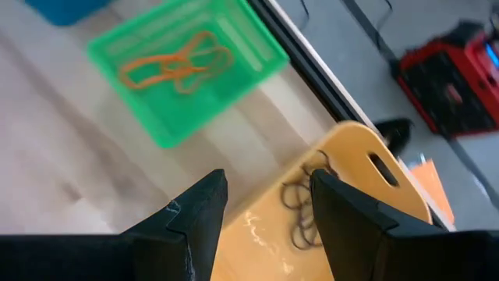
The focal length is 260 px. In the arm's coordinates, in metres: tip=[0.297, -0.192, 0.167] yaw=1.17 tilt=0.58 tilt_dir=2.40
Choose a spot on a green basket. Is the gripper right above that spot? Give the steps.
Green basket: at (174, 113)
Where the gripper would land: (224, 183)
Gap right in the image ≈ -0.055 m
Gap up in the image ≈ 0.074 m
Image right, in the arm's axes = (cos(yaw), sin(yaw)) = (cos(1.17), sin(1.17)) = (0.390, 0.921)
Image up, in the arm's axes = (-sin(yaw), cos(yaw)) = (-0.921, 0.390)
Move = gap right * image right + gap up * image up = -0.055 * (0.390, 0.921) + 0.074 * (-0.921, 0.390) = (-0.090, -0.022) m
Target = tip + move = (0.297, -0.192) + (-0.090, -0.022) = (0.207, -0.214) m
Length of the move = sqrt((-0.090)^2 + (-0.022)^2) = 0.093 m
Lined up (within 0.02 m)? 0.093 >= 0.02, so no
